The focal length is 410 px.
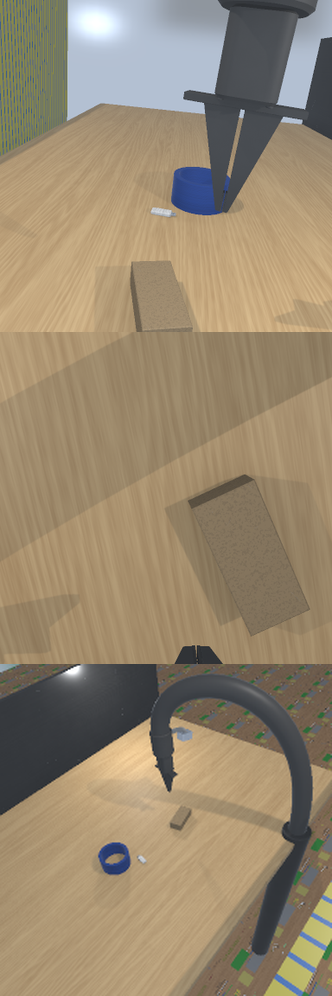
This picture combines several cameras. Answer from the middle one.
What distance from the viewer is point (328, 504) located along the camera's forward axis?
10.60 inches

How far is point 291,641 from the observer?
0.29m

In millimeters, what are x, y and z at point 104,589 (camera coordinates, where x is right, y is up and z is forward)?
(-41, -61, 274)

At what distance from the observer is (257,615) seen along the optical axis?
0.827 ft

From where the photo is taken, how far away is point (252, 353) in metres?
0.25

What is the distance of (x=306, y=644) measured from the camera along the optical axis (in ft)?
0.94

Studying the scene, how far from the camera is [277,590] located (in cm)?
25.0

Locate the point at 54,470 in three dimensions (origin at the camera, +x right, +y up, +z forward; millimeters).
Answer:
(-69, 17, 259)

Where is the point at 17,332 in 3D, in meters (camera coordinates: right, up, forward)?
(-0.087, 0.097, 0.243)

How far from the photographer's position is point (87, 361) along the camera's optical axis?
248 millimetres

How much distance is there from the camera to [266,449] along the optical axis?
0.26 m

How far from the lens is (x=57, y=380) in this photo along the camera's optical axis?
24.9 centimetres
